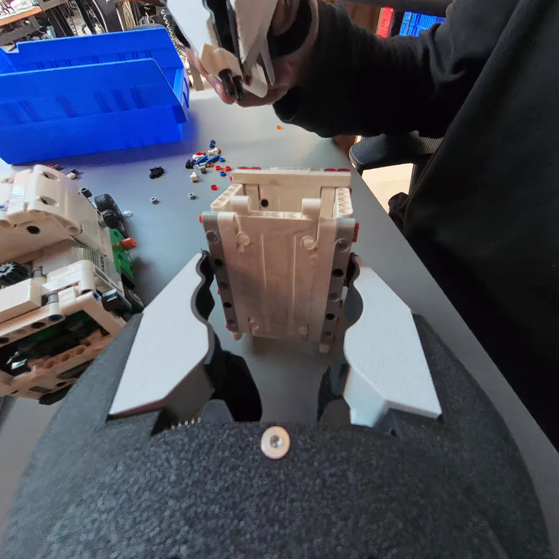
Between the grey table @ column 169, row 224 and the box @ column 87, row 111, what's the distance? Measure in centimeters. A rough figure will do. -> That's roughly 23 cm.
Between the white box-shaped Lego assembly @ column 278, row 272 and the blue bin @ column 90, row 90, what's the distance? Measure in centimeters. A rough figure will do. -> That's roughly 39 cm.
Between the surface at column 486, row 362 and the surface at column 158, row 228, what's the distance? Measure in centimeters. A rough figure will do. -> That's roughly 32 cm.
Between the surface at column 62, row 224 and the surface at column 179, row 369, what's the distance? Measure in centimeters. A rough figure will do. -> That's roughly 14 cm.
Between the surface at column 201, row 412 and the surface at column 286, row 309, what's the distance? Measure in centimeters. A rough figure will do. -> That's roughly 7 cm.
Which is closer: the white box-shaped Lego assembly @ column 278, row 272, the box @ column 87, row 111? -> The white box-shaped Lego assembly is closer to the camera.
